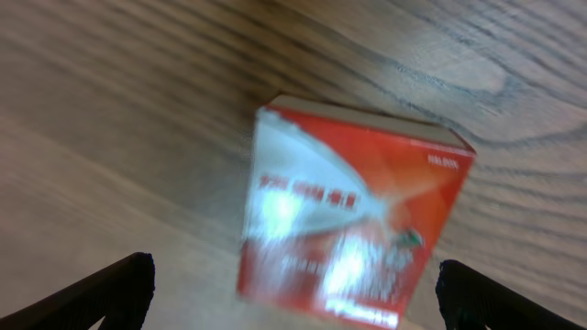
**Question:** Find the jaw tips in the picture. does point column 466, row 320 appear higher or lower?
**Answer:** lower

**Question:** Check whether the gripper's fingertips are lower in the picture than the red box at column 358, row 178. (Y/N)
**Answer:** Y

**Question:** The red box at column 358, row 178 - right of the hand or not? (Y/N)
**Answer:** Y

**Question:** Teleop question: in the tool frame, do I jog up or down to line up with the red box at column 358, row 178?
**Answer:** up

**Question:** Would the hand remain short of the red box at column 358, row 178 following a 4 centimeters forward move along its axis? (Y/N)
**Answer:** N

